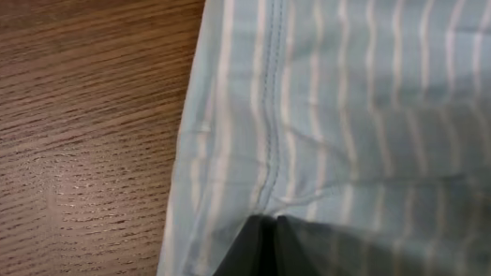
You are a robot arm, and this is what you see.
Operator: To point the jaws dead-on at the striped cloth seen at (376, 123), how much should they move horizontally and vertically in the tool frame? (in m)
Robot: right by 0.038 m, up by 0.026 m
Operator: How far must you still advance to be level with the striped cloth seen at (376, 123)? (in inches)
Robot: 1.0 in
